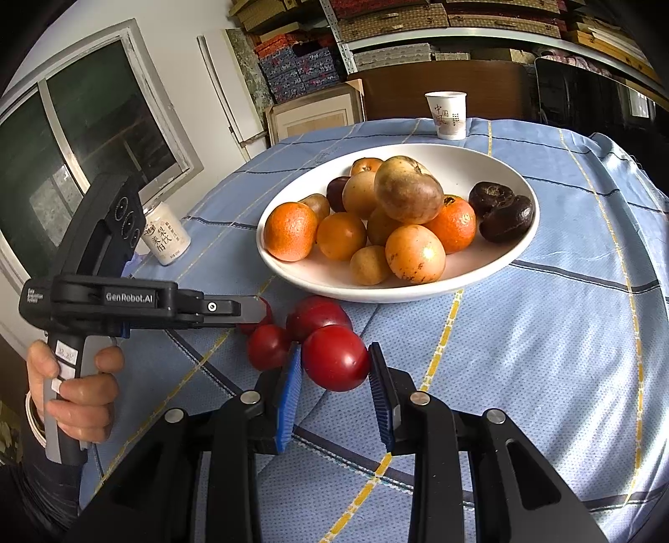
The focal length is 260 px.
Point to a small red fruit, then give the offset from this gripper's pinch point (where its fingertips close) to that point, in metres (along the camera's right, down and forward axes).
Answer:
[267,346], offset (-0.043, 0.001, 0.021)

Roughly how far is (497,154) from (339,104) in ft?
3.700

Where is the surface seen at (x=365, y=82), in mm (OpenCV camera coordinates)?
(148, -1033, 1005)

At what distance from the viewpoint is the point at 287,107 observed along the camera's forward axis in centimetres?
125.6

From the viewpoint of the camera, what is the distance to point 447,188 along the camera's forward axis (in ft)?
0.815

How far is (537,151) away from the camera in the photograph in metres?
0.276

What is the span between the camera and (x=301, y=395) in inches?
5.87

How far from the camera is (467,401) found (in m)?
0.116

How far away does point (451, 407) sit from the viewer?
11.8cm

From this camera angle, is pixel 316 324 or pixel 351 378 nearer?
pixel 351 378

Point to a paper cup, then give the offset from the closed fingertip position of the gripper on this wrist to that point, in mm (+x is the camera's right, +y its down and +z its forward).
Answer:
(447, 114), offset (184, -320, 201)

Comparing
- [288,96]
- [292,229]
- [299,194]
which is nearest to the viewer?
[292,229]

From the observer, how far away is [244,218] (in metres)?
0.354

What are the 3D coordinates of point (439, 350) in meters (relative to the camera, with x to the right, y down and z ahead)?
(0.062, 0.039, 0.143)

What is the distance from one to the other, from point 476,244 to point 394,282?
0.079 m

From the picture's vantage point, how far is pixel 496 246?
159 millimetres

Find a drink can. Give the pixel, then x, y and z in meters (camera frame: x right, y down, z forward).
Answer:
(165, 233), at (-0.249, -0.075, 0.311)

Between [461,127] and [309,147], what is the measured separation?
13.04 inches

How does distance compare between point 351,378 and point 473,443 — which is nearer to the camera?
point 473,443

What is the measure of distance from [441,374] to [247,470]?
0.386 ft

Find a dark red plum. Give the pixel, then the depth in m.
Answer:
(317, 315), 0.144 m
